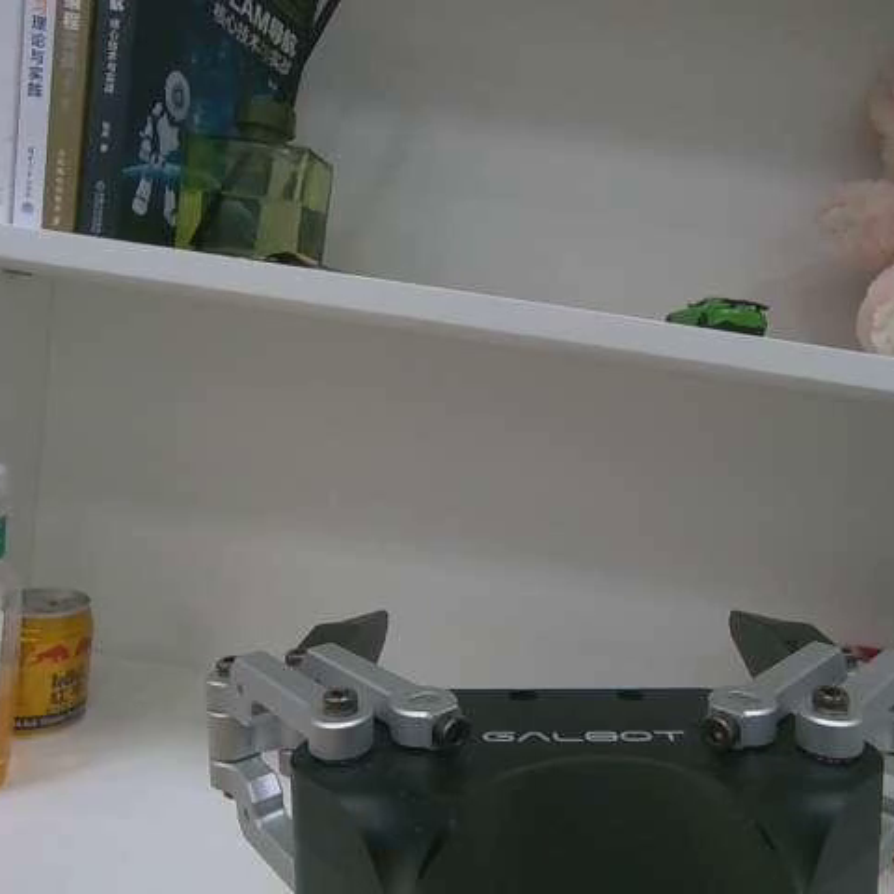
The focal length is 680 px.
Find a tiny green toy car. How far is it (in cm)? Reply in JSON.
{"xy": [717, 313], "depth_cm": 37.0}
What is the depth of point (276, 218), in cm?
43.4
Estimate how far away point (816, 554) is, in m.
0.559
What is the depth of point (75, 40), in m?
0.372
